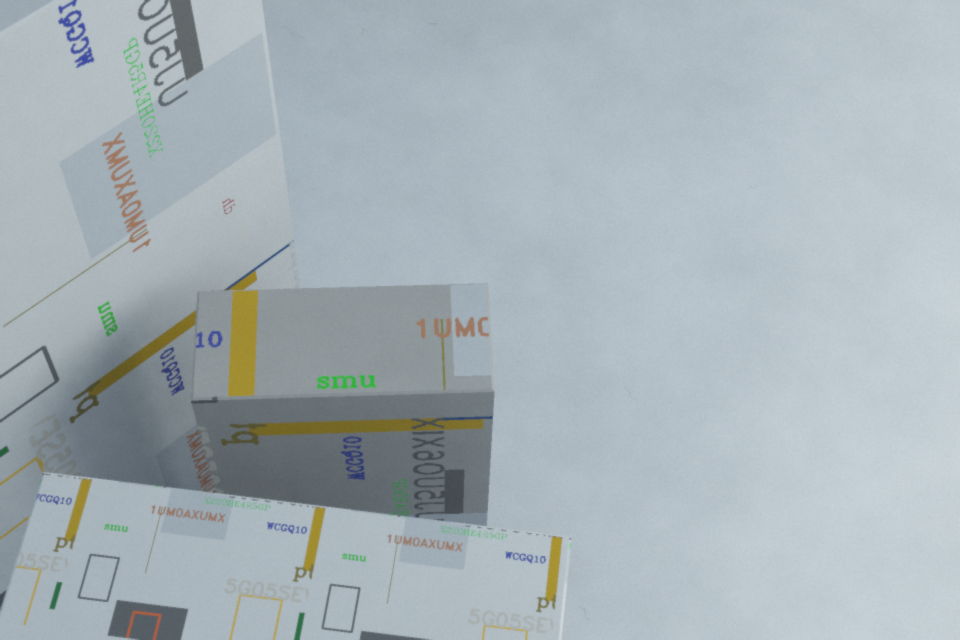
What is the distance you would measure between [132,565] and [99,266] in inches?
4.00

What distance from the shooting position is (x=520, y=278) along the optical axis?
0.74 m

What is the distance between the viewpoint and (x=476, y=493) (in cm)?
56.0

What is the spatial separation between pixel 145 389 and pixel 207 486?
0.10 meters

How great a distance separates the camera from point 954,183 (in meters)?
0.77

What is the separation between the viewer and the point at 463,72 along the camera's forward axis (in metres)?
0.80

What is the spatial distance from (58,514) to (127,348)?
0.308 feet

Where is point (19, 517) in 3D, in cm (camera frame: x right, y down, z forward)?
(-16.5, 7.1, 55.9)

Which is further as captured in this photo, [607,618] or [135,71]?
[607,618]

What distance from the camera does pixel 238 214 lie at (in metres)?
0.53

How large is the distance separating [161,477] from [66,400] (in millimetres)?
92

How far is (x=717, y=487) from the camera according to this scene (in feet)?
2.23

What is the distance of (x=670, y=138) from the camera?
2.571ft

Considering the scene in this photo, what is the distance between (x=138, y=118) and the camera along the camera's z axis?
462 mm

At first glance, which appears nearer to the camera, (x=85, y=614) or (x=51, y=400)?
(x=85, y=614)

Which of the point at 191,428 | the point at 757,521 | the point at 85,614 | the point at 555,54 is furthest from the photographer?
the point at 555,54

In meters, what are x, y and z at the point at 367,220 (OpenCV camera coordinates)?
(-0.054, -0.048, 0.752)

